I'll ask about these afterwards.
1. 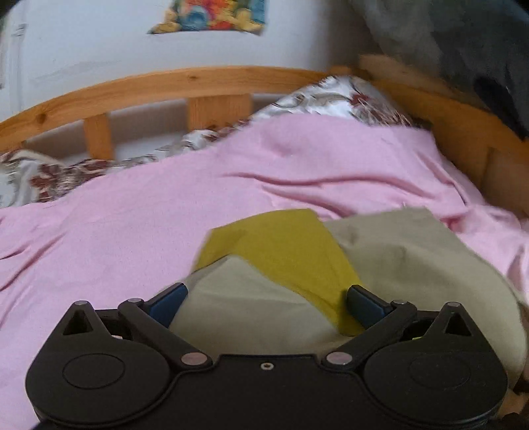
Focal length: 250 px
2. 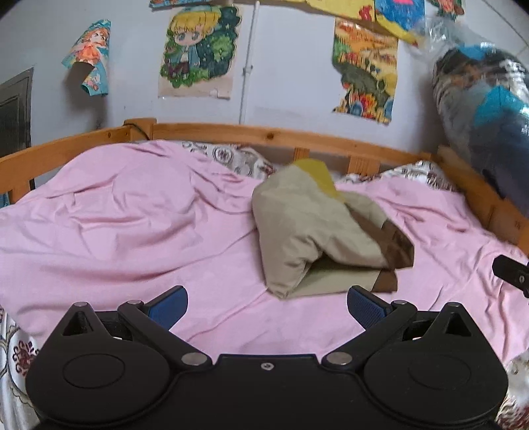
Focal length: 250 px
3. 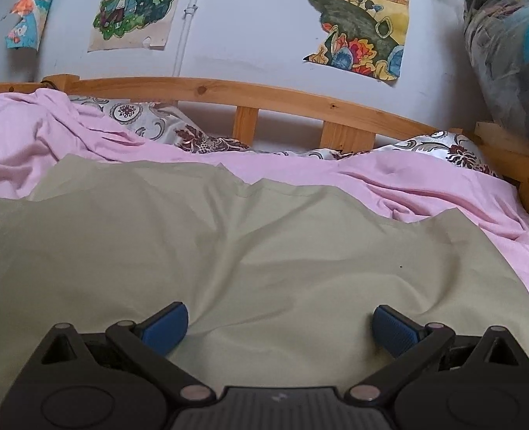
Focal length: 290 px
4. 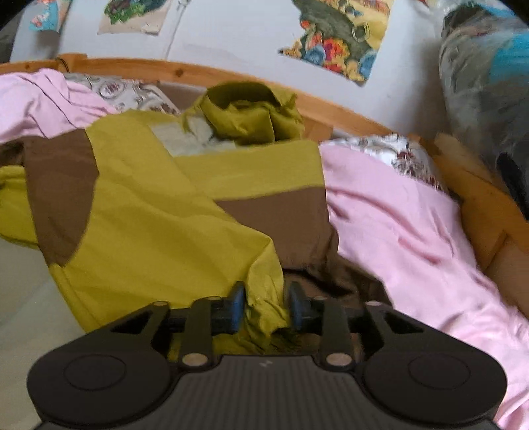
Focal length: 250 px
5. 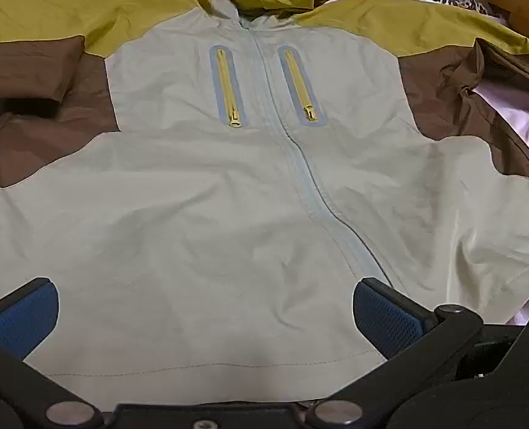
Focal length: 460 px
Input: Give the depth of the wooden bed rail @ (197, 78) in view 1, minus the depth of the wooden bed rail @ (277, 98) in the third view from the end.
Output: -231 millimetres.
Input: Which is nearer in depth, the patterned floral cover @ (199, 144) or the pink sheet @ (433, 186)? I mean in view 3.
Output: The pink sheet.
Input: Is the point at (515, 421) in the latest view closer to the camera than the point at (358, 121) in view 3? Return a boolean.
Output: True
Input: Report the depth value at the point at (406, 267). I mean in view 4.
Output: Around 242 millimetres.
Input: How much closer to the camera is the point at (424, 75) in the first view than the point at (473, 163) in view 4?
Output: 49 millimetres.
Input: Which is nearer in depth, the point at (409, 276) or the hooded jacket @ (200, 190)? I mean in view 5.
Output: The point at (409, 276).
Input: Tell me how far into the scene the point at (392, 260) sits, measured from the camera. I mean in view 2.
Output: Around 359 millimetres.
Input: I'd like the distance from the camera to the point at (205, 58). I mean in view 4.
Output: Around 523 millimetres.
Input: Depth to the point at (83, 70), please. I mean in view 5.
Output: Around 499 millimetres.
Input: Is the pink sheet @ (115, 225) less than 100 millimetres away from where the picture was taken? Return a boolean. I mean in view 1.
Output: False
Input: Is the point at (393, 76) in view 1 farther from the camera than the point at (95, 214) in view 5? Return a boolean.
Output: True
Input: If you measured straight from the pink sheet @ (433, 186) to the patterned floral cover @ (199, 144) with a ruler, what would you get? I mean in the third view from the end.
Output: Around 443 millimetres.
